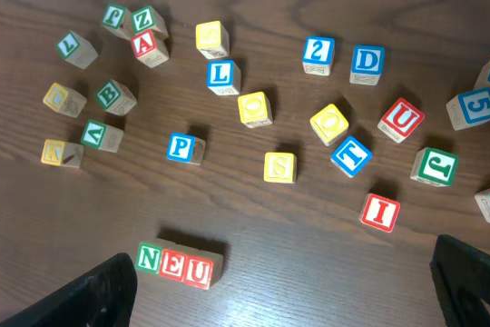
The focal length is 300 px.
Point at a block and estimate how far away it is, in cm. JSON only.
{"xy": [473, 109], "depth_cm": 27.2}
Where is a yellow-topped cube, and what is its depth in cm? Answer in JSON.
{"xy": [329, 123], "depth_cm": 29.9}
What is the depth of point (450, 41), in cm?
31.2
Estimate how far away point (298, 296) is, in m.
0.315
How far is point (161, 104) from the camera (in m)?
0.374
